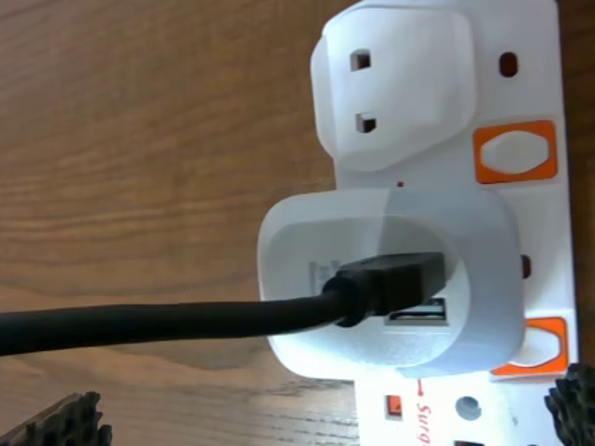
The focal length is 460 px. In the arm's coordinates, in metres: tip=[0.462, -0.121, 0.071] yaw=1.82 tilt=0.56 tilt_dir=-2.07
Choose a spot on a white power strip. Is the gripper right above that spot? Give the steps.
White power strip: pixel (435, 68)
Where the gripper would land: (354, 379)
Gap right in the picture ≈ 0.015 m
Gap up in the picture ≈ 0.084 m
Picture right, in the arm's axes = (cos(yaw), sin(yaw)) = (cos(1.82), sin(1.82)) = (-0.247, 0.969)
Picture up, in the arm's axes = (-sin(yaw), cos(yaw)) = (-0.969, -0.247)
Move = gap right · picture right + gap up · picture up = 0.015 · (-0.247, 0.969) + 0.084 · (-0.969, -0.247) = (-0.085, -0.006) m
New position = tip + move = (0.462, -0.121) + (-0.085, -0.006) = (0.377, -0.127) m
Distance to move = √((-0.085)² + (-0.006)²) = 0.085 m
Lined up (within 0.02 m)? 0.085 ≥ 0.02, so no
